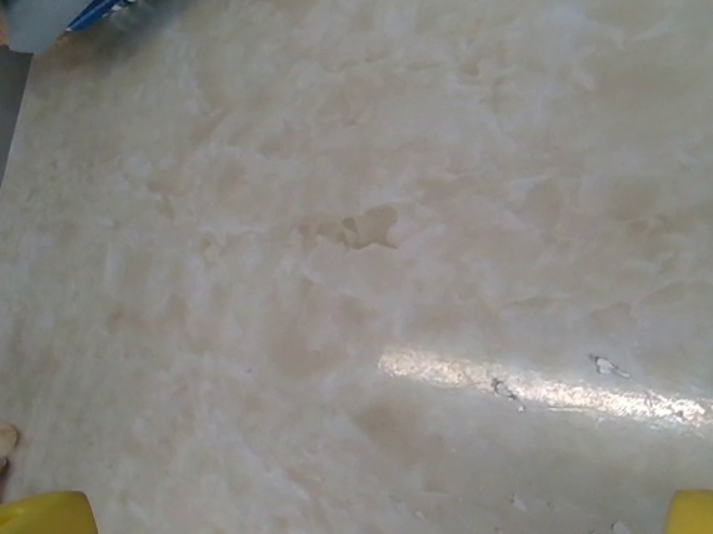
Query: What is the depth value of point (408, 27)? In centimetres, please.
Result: Roughly 37.8 cm from the viewpoint.
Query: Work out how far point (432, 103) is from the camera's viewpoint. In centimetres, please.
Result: It's about 35.5 cm away.
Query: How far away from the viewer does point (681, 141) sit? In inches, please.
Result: Point (681, 141) sits about 10.6 in away.
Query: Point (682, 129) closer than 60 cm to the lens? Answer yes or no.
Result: Yes.
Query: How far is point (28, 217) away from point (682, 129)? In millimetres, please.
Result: Looks like 601 mm.
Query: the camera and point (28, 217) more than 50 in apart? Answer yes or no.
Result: No.
